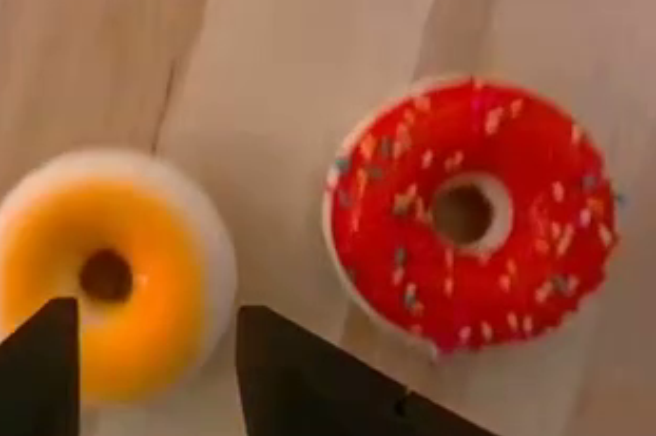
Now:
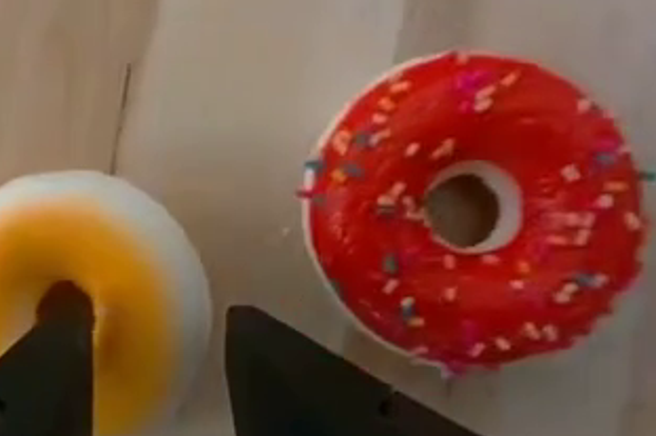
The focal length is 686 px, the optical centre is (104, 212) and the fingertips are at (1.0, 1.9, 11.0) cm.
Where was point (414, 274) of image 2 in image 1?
[418, 268]
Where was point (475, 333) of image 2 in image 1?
[465, 320]
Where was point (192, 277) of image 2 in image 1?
[220, 252]
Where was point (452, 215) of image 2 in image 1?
[451, 214]
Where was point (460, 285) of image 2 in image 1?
[457, 279]
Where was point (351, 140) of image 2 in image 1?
[376, 146]
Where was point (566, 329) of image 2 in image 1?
[540, 321]
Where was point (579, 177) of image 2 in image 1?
[563, 194]
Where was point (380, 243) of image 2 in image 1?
[392, 238]
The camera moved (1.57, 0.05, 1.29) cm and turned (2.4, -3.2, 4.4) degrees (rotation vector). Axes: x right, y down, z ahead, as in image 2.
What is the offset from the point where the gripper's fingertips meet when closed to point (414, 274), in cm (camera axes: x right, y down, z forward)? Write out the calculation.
Match in image 1: (418, 268)
Lens distortion: small
With the camera's turn undone = (418, 268) rotated by (-2.4, 3.2, -4.4) degrees = (471, 272)
Parallax in x = 471 - 414 = 57 px
Pixels from centre = 471 - 104 = 367 px
Depth = (focal length * move right - pixels from centre * move ahead) / parallax = (686 * 1.57 - 367 * 1.29) / 57 = (1077.02 - 473.43) / 57 = 603.59 / 57 = 10.6 cm
Right of the camera = (x - centre x) * depth / focal length = (414 - 104) * 10.6 / 686 = 4.8 cm
Down from the camera = (y - centre y) * depth / focal length = (274 - 212) * 10.6 / 686 = 1.0 cm
From the fingertips = (right, down, depth) - fingertips = (4.8, 1.0, 10.6) - (1.0, 1.9, 11.0) = (3.8, -0.9, -0.4) cm
If I closed now, would that point be between the fingertips? maybe
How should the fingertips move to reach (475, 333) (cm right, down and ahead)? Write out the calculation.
Match in image 1: (465, 320)
Lens distortion: small
With the camera's turn undone = (465, 320) rotated by (-2.4, 3.2, -4.4) degrees = (527, 323)
Parallax in x = 527 - 475 = 52 px
Pixels from centre = 527 - 104 = 423 px
Depth = (focal length * move right - pixels from centre * move ahead) / parallax = (686 * 1.57 - 423 * 1.29) / 52 = (1077.02 - 545.67) / 52 = 531.35 / 52 = 10.2 cm
Right of the camera = (x - centre x) * depth / focal length = (475 - 104) * 10.2 / 686 = 5.5 cm
Down from the camera = (y - centre y) * depth / focal length = (333 - 212) * 10.2 / 686 = 1.8 cm
From the fingertips = (right, down, depth) - fingertips = (5.5, 1.8, 10.2) - (1.0, 1.9, 11.0) = (4.5, -0.1, -0.8) cm
If I closed now, would that point be between the fingertips? maybe
